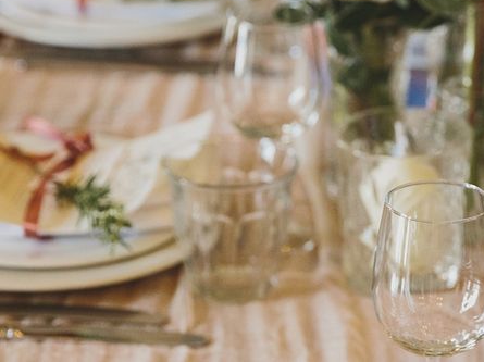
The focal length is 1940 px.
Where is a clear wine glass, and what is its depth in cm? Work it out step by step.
Pixel: (272, 91)
Opposite edges: (257, 22), (305, 250)
Apparent size = sqrt((305 - 257)^2 + (250 - 22)^2) = 233 px
Real size: about 19.5 cm
Depth = focal length * real size / apparent size = 1940 * 19.5 / 233 = 162.4 cm
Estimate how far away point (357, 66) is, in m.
1.598
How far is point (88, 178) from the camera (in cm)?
156.2
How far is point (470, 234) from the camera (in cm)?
128.7
